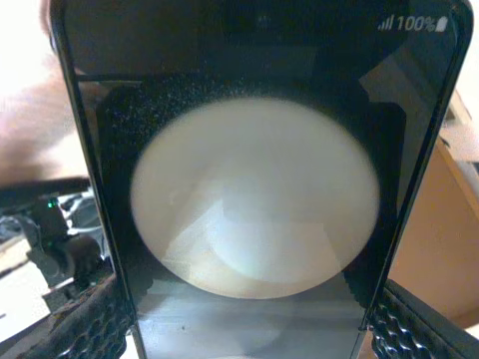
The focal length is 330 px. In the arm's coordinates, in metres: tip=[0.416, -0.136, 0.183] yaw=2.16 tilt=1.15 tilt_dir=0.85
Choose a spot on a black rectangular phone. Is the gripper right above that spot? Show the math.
Black rectangular phone: at (260, 105)
Spot straight below the gripper: (252, 294)
Offset right in the picture ≈ 0.026 m
Offset up in the picture ≈ 0.035 m
Picture right, in the arm's axes = (cos(yaw), sin(yaw)) = (cos(2.16), sin(2.16)) = (-0.556, 0.831)
Picture up, in the arm's axes = (-sin(yaw), cos(yaw)) = (-0.831, -0.556)
Move = offset right × picture right + offset up × picture up = 0.026 × (-0.556, 0.831) + 0.035 × (-0.831, -0.556) = (-0.044, 0.002) m
Target = tip + move = (0.416, -0.136) + (-0.044, 0.002) = (0.372, -0.134) m
Length of the move = √((-0.044)² + 0.002²) = 0.044 m
Lined up (within 0.02 m)? 0.044 ≥ 0.02, so no
